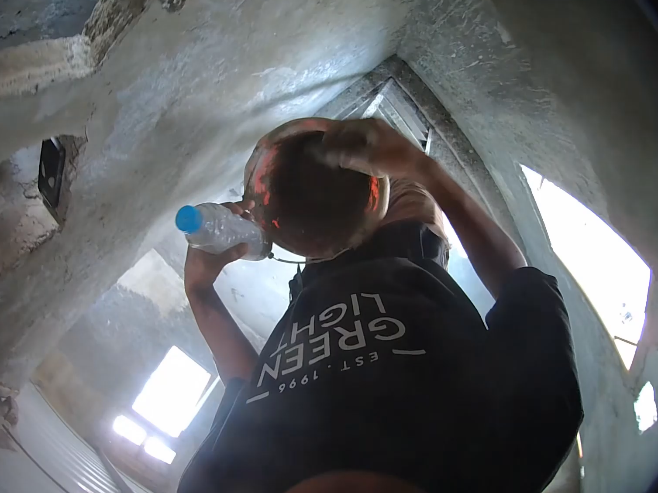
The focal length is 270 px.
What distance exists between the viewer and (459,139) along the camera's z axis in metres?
2.04

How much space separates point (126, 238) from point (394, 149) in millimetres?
1042

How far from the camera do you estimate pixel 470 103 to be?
1.28m

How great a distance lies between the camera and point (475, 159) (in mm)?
2132

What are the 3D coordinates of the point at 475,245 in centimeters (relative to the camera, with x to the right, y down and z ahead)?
(20.1, -0.2, 33.0)

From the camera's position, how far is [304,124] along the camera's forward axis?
450mm

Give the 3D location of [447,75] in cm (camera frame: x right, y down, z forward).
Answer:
(71.9, -100.2, 123.9)

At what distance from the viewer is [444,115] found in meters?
1.98

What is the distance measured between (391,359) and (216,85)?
2.028 ft

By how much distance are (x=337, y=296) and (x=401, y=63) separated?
2.28 meters

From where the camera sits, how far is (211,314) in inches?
15.19

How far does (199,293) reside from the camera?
14.60 inches

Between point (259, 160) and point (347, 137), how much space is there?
229mm

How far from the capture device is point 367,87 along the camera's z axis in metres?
1.99

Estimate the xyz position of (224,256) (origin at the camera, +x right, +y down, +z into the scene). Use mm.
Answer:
(-143, 14, 349)

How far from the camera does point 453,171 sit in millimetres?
2302
